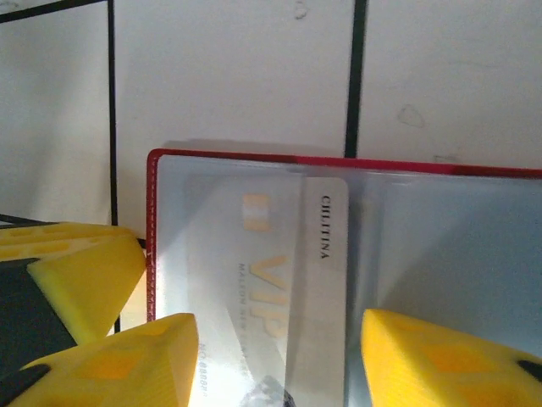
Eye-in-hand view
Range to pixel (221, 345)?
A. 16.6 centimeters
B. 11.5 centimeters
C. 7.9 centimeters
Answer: B. 11.5 centimeters
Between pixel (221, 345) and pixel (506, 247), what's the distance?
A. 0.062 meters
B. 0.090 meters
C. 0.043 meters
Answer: B. 0.090 meters
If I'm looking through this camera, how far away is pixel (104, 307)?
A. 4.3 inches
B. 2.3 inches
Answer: A. 4.3 inches
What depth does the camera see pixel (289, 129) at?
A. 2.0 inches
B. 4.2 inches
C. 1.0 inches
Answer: B. 4.2 inches
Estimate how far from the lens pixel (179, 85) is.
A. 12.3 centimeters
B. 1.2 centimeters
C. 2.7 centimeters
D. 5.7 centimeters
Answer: A. 12.3 centimeters
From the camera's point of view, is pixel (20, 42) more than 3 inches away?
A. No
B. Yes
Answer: B. Yes
